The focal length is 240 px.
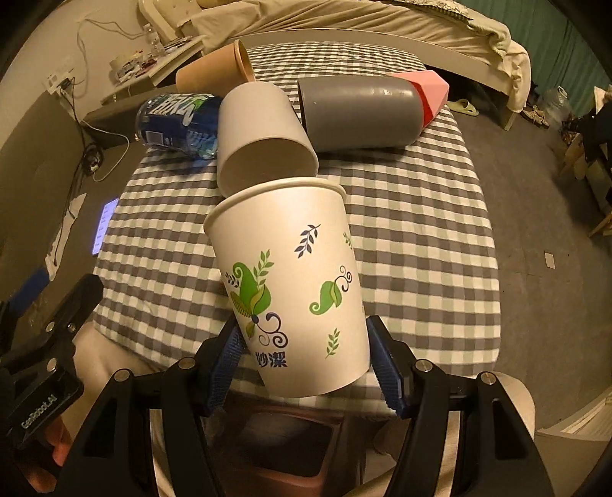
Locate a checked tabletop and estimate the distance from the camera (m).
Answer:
(421, 237), 0.164 m

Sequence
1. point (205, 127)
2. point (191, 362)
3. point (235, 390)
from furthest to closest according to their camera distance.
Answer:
1. point (205, 127)
2. point (235, 390)
3. point (191, 362)

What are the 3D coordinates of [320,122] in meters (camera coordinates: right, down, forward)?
(0.011, -0.099, 0.154)

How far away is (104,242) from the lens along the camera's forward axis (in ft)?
0.627

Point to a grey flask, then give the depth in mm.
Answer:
(360, 115), 153 mm

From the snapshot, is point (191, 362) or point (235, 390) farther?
point (235, 390)

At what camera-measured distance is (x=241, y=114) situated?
0.139 m

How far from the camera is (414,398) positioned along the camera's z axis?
0.060 meters

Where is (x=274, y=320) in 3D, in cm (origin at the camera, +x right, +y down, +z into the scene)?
(-1.1, 2.3, 8.2)

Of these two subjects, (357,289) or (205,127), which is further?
(205,127)

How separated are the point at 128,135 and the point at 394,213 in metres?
0.914

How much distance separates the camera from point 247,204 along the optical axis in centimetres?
8.2

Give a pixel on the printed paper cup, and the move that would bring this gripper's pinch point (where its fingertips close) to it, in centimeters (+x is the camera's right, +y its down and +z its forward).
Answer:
(295,291), offset (-0.5, -2.5, -4.8)

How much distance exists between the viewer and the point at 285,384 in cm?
8.4

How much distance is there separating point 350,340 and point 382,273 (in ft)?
0.271

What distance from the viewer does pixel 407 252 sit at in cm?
16.1

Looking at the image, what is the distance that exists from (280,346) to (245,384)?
0.082 metres

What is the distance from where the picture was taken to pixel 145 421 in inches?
2.06

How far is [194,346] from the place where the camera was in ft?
0.486

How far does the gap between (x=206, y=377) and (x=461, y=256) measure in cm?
18.4
